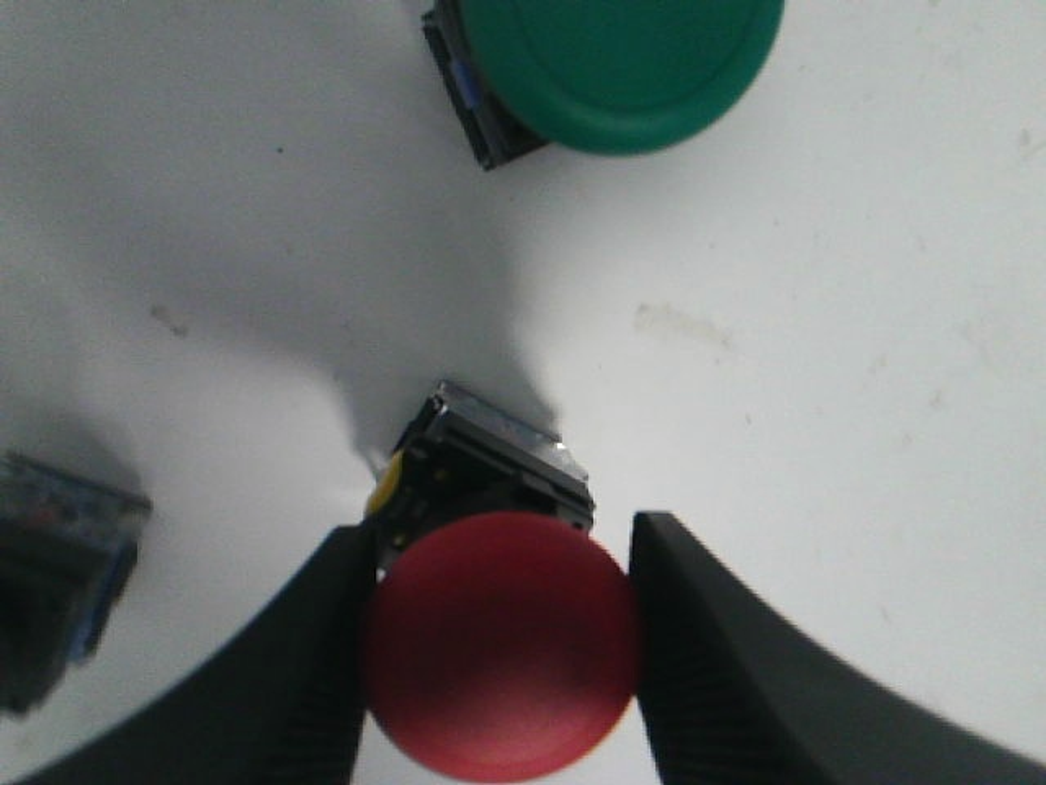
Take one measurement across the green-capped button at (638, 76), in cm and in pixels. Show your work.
True size ≈ 3.4 cm
Opposite edges: (484, 76), (754, 76)
Size in pixels = 754 - 484 = 270 px
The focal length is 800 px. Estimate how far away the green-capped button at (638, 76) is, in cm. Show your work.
Distance = focal length · true size / size in pixels = 800 · 3.4 / 270 = 10.1 cm
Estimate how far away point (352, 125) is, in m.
0.170
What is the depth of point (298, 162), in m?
0.170
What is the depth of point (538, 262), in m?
0.180
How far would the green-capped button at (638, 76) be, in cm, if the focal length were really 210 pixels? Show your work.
Distance = focal length · true size / size in pixels = 210 · 3.4 / 270 = 2.6 cm
